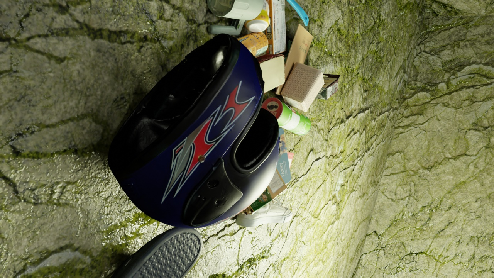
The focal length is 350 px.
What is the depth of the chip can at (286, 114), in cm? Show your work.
Opposite edges: (263, 102), (308, 131)
Physical size parallel to the image plane ≈ 16.6 cm
Apparent size = √((308 − 263)² + (131 − 102)²) = 54 px
Distance = focal length × physical size ÷ apparent size = 350 × 16.6 ÷ 54 = 107.6 cm
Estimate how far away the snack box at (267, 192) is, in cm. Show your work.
Opposite edges: (279, 172), (245, 214)
Physical size parallel to the image plane ≈ 14.0 cm
Apparent size = √((279 − 245)² + (214 − 172)²) = 54 px
Distance = focal length × physical size ÷ apparent size = 350 × 14.0 ÷ 54 = 90.7 cm
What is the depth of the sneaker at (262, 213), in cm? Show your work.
Opposite edges: (235, 220), (292, 213)
Physical size parallel to the image plane ≈ 17.2 cm
Apparent size = √((292 − 235)² + (220 − 213)²) = 57 px
Distance = focal length × physical size ÷ apparent size = 350 × 17.2 ÷ 57 = 105.6 cm
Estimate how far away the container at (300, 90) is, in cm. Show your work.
Opposite edges: (313, 67), (293, 107)
Physical size parallel to the image plane ≈ 13.4 cm
Apparent size = √((313 − 293)² + (107 − 67)²) = 45 px
Distance = focal length × physical size ÷ apparent size = 350 × 13.4 ÷ 45 = 104.2 cm
